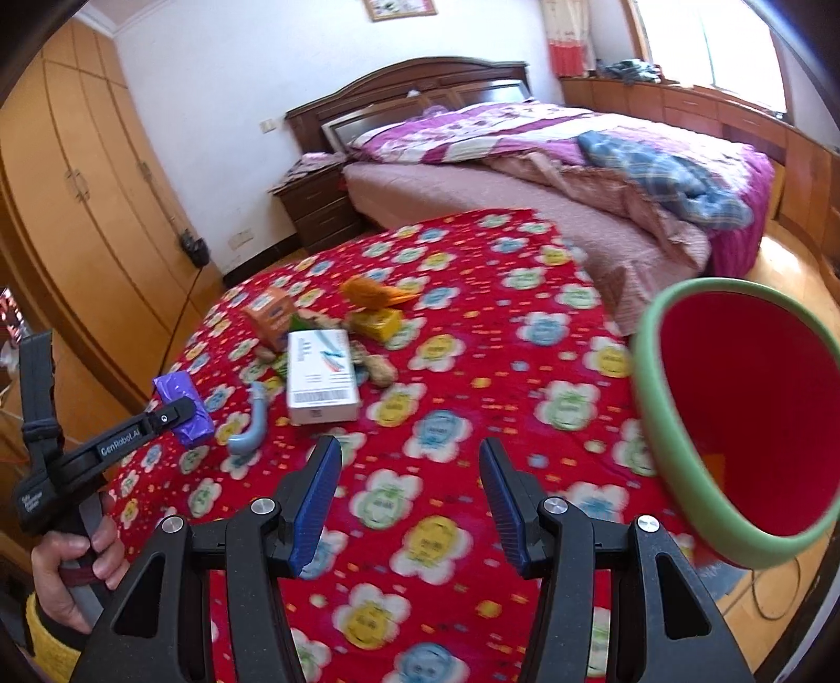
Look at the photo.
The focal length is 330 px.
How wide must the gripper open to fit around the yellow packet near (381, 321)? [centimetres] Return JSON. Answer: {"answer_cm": 2.8}
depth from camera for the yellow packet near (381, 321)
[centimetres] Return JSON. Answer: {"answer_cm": 27.6}
